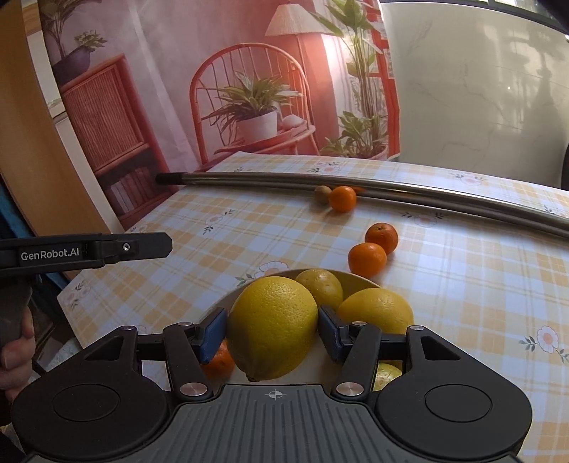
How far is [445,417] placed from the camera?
0.129 ft

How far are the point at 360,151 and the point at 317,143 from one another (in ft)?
0.731

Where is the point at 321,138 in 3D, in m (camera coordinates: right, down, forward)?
(0.186, -0.414, 0.927)

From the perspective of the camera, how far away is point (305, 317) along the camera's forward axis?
119 millimetres

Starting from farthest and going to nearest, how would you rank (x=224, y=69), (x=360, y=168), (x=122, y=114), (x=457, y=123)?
(x=457, y=123) > (x=224, y=69) > (x=122, y=114) > (x=360, y=168)

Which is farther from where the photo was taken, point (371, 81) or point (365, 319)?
point (371, 81)

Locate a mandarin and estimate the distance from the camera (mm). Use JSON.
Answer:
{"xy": [221, 362], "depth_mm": 195}

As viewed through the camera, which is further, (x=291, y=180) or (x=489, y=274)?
(x=291, y=180)

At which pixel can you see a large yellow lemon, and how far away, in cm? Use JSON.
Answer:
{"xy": [271, 326], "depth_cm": 11.2}

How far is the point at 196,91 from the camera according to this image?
2.136 feet

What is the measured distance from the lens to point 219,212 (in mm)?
447

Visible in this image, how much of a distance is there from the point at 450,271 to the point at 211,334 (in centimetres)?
24.9

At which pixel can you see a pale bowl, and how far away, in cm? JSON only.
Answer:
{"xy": [356, 277], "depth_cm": 22.9}

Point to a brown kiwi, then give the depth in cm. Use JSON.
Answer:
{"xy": [322, 194], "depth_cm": 37.4}

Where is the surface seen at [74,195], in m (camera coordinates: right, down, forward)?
(-0.869, -0.237, 0.916)

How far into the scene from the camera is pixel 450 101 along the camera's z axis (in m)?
0.924

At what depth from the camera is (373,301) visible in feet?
0.564

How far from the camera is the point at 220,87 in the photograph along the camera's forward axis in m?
0.675

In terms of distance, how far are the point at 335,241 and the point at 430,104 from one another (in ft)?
3.936

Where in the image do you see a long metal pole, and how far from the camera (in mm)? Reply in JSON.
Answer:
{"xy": [391, 190], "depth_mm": 339}

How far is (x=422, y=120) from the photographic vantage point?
106.9cm

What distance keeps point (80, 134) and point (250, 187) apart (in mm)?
531
